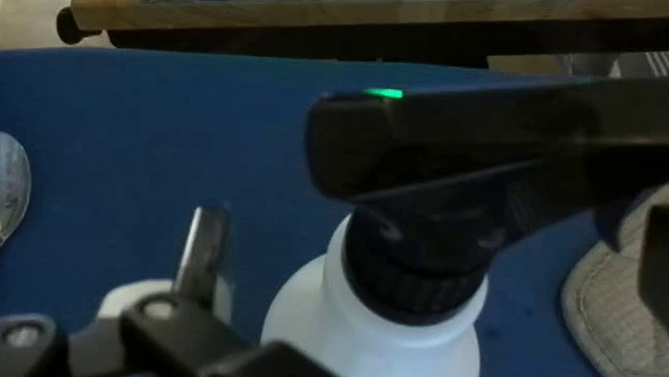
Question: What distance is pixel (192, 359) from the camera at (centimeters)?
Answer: Depth: 10.2 cm.

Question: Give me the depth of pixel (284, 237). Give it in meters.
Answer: Around 0.387 m.

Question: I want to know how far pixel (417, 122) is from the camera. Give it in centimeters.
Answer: That's 13.1 cm.

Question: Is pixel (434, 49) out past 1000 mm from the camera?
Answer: No.

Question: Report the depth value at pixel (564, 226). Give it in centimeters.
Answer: Close to 40.4 cm.

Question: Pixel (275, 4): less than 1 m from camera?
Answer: Yes.

